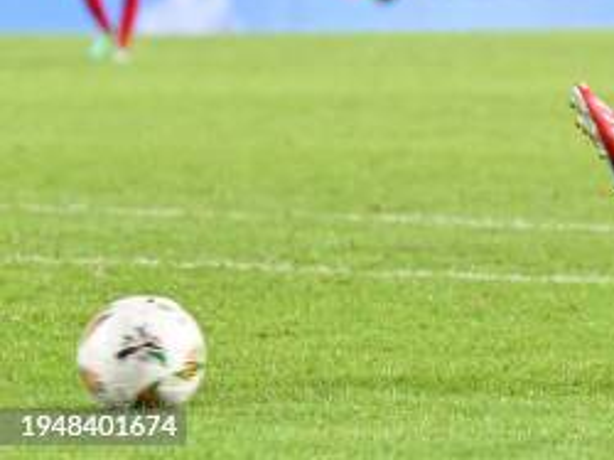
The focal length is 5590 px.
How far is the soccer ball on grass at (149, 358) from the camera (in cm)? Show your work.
Endpoints: (75, 353), (207, 353)
True size ~ 27.6 cm
Size in the image = 207 - 75 = 132 px
Depth = focal length * true size / size in the image = 5590 * 27.6 / 132 = 1168.8 cm
